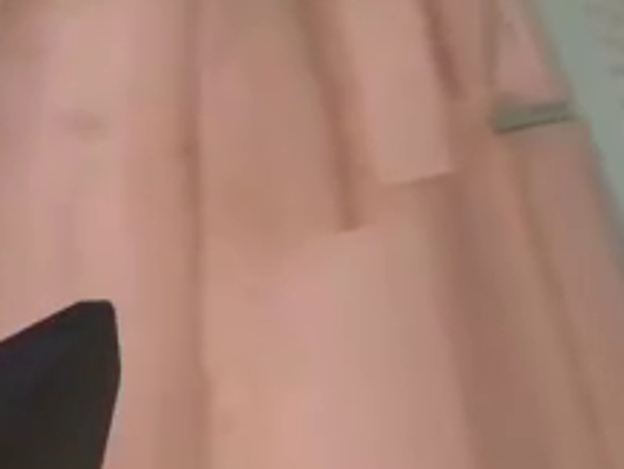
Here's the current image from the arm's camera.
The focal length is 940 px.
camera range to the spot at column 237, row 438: 41.0 cm
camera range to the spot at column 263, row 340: 43.7 cm
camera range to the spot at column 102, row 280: 47.3 cm
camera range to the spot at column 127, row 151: 52.5 cm
